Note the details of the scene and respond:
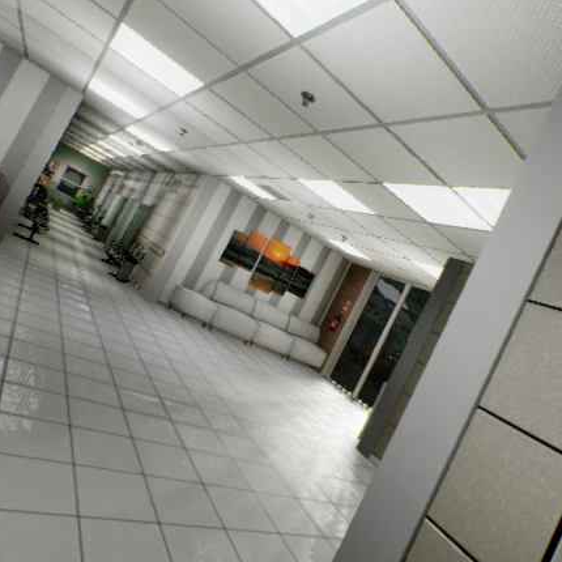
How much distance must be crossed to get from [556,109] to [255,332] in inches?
355

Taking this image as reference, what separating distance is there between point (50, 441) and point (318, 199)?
525 centimetres

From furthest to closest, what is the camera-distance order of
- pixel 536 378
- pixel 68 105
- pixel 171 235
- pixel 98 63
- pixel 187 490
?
pixel 171 235
pixel 68 105
pixel 98 63
pixel 187 490
pixel 536 378

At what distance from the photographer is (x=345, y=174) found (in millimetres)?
5136

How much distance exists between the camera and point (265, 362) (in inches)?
375

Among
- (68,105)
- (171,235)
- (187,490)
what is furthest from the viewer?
(171,235)

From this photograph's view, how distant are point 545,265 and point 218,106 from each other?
4342mm

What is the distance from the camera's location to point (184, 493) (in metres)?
3.18

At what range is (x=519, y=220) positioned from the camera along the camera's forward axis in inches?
74.4

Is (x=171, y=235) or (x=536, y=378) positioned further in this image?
(x=171, y=235)

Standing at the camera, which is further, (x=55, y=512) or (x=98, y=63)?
(x=98, y=63)

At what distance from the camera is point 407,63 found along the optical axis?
255 centimetres

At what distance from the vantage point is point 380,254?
8968 mm

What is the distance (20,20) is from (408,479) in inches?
283

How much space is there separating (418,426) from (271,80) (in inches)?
124

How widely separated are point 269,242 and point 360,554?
9442 millimetres

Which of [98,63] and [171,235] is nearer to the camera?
[98,63]

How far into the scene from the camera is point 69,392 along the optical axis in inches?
151

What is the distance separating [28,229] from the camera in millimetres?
11400

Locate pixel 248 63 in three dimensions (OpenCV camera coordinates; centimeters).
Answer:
(-27, -192, 364)

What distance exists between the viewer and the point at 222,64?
3901mm

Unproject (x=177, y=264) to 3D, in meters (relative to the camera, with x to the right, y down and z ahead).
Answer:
(-2.45, -0.40, 10.09)

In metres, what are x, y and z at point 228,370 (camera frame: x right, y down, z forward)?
(-0.88, 1.52, 7.24)
